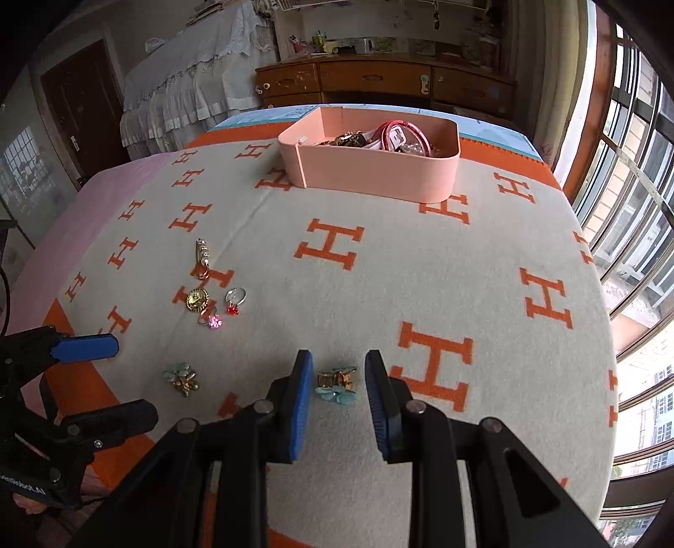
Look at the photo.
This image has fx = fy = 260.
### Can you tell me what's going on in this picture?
Black gripper jaws with blue inner tips reach over a cloth-covered table holding small pieces of jewelry and an open container, in a room with a large window.

### Tell me which of the point near (421, 270) and the pink box near (379, 177) is more distant from the lens.
The pink box, it's more distant.

### How far away from the viewer does point (137, 424) sit?
Close to 84 millimetres.

### is point (193, 330) further away than 100 millimetres from cam
yes

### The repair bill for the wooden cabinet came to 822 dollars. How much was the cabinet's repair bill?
822 dollars

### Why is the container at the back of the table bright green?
It isn't green; it's pink.

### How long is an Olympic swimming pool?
50 meters

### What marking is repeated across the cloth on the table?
Orange letter H shapes

